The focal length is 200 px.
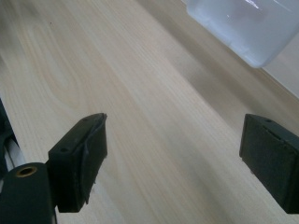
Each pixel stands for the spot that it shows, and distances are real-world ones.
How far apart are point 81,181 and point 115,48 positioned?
0.162 metres

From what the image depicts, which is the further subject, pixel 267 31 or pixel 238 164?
pixel 238 164

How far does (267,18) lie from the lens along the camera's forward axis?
0.110m

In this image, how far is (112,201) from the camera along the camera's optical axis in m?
0.156

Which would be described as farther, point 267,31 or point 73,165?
point 267,31

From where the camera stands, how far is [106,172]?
164 mm

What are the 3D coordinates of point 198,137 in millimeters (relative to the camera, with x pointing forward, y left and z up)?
(161, -39, -20)

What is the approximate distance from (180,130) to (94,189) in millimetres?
83

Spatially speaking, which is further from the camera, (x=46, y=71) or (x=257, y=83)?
(x=46, y=71)

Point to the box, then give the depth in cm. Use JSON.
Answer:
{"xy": [256, 28], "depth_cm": 11.6}

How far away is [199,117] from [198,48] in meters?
0.069

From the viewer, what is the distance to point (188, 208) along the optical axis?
14.5 cm

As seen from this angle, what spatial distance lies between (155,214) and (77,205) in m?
0.092

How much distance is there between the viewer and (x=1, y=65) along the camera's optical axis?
227mm

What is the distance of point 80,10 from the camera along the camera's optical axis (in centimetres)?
23.5

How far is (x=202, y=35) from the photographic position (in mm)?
194

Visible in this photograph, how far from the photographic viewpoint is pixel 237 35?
0.403ft

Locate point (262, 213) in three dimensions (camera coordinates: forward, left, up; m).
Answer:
(0.135, -0.077, -0.069)
